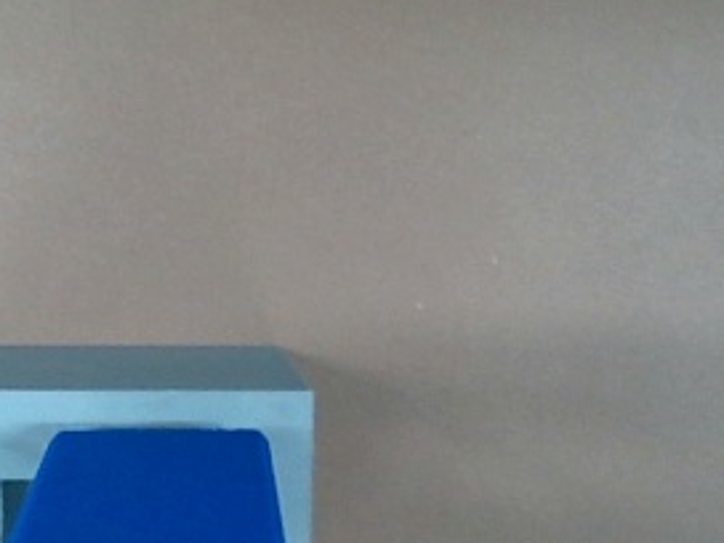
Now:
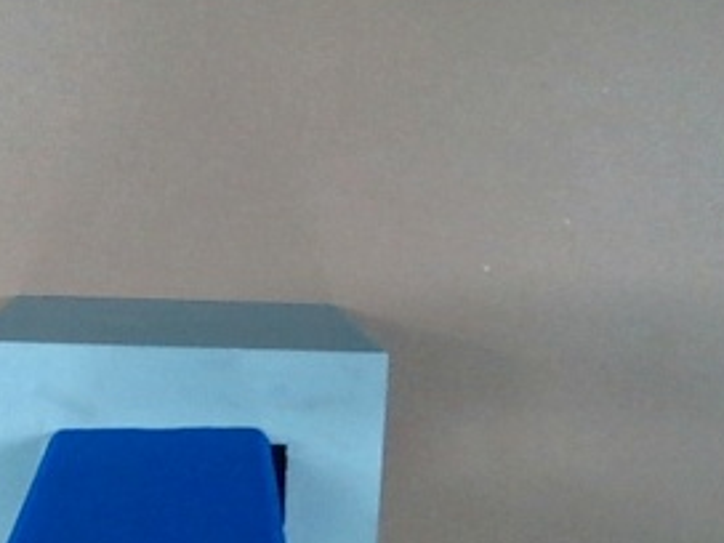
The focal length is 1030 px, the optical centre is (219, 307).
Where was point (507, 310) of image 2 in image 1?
[441, 345]
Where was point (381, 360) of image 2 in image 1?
[308, 398]
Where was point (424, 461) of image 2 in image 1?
[369, 492]
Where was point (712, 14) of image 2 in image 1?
[619, 62]
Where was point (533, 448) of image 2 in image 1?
[472, 475]
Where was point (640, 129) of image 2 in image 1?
[558, 170]
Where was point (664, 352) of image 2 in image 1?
[592, 380]
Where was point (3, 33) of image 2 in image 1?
out of view
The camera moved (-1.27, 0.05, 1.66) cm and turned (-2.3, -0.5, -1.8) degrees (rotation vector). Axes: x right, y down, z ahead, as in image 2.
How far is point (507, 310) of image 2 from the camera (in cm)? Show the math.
Same point in image 1: (441, 345)
Lens distortion: small
Without the rotation = (441, 345) rotated by (2.3, 0.5, 1.8) degrees = (450, 311)
Shift in x = 450 - 507 = -57 px
Pixels from centre = 450 - 219 = 231 px
Depth = (focal length × move right - pixels from centre × move ahead) / shift = (1030 × (-1.27) - 231 × 1.66) / (-57) = (-1308.1 - 383.46) / (-57) = -1691.56 / (-57) = 29.7 cm
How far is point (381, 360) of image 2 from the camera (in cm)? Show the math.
Same point in image 1: (308, 398)
Lens distortion: small
Without the rotation = (308, 398) rotated by (2.3, 0.5, 1.8) degrees = (315, 359)
Shift in x = 315 - 381 = -66 px
Pixels from centre = 315 - 219 = 96 px
Depth = (focal length × move right - pixels from centre × move ahead) / shift = (1030 × (-1.27) - 96 × 1.66) / (-66) = (-1308.1 - 159.36) / (-66) = -1467.46 / (-66) = 22.2 cm
